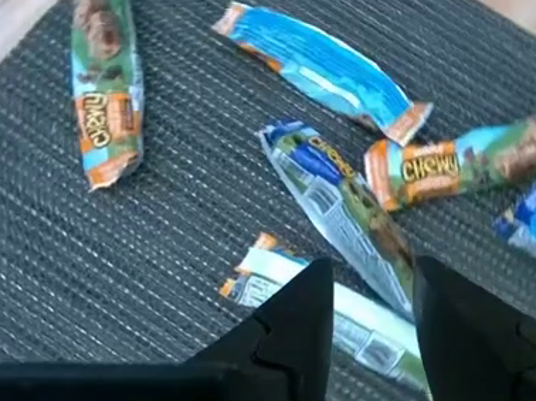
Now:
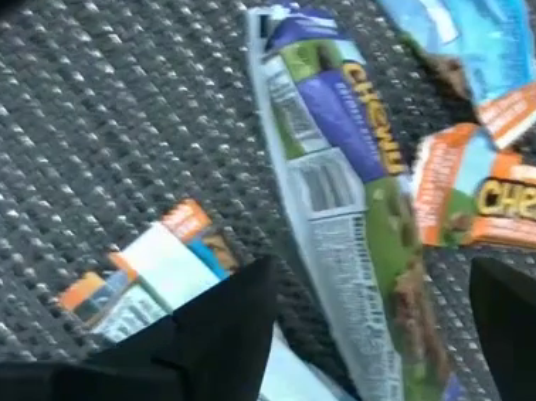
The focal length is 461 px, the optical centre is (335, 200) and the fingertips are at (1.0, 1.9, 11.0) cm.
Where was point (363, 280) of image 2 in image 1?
[357, 234]
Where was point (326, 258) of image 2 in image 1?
[340, 233]
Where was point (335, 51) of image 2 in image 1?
[302, 134]
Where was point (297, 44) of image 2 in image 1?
[282, 138]
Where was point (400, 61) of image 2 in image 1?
[343, 125]
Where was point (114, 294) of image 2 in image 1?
[242, 283]
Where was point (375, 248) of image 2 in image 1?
[354, 214]
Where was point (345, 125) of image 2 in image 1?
[316, 164]
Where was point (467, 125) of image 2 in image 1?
[382, 141]
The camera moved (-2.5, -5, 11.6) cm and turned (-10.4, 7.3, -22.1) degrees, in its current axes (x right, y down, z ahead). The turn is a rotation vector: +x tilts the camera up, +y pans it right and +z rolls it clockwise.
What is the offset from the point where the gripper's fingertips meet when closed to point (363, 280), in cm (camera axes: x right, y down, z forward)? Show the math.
In image 1: (357, 234)
Lens distortion: small
Without the rotation = (357, 234) rotated by (10.4, -7.3, 22.1) degrees = (301, 147)
Parallax in y = 147 - 280 = -133 px
Pixels from centre = 147 - 200 = -53 px
Depth = (focal length · move down - pixels from centre · move ahead) / parallax = (461 · (-5) - (-53) · 11.6) / (-133) = (-2305 - (-614.8)) / (-133) = -1690.2 / (-133) = 12.7 cm
Right of the camera = (x - centre x) · depth / focal length = (363 - 335) · 12.7 / 461 = 0.8 cm
Down from the camera = (y - centre y) · depth / focal length = (280 - 200) · 12.7 / 461 = 2.2 cm
From the fingertips = (right, down, depth) - fingertips = (0.8, 2.2, 12.7) - (1.0, 1.9, 11.0) = (-0.2, 0.3, 1.7) cm
Would closing now pinch that exact spot? maybe
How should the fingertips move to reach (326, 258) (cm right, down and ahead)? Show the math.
In image 1: (340, 233)
Lens distortion: small
Without the rotation = (340, 233) rotated by (10.4, -7.3, 22.1) degrees = (285, 139)
Parallax in y = 139 - 258 = -119 px
Pixels from centre = 139 - 200 = -61 px
Depth = (focal length · move down - pixels from centre · move ahead) / parallax = (461 · (-5) - (-61) · 11.6) / (-119) = (-2305 - (-707.6)) / (-119) = -1597.4 / (-119) = 13.4 cm
Right of the camera = (x - centre x) · depth / focal length = (326 - 335) · 13.4 / 461 = -0.3 cm
Down from the camera = (y - centre y) · depth / focal length = (258 - 200) · 13.4 / 461 = 1.7 cm
From the fingertips = (right, down, depth) - fingertips = (-0.3, 1.7, 13.4) - (1.0, 1.9, 11.0) = (-1.3, -0.2, 2.4) cm
Would closing now pinch that exact spot? no
